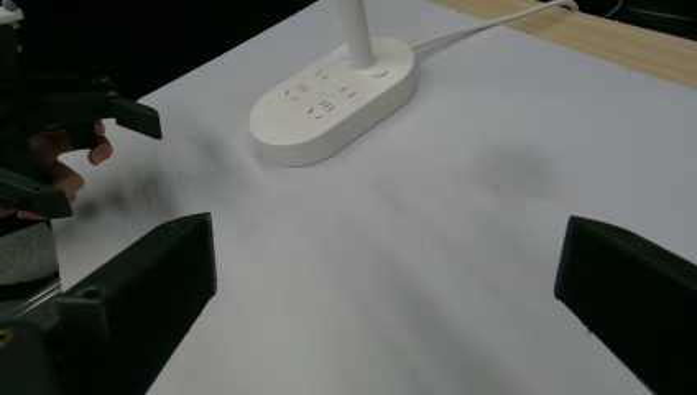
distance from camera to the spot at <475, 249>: 24.7 centimetres
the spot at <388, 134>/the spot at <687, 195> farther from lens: the spot at <388, 134>
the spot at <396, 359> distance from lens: 21.6 centimetres
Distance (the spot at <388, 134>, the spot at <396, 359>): 19.7 centimetres
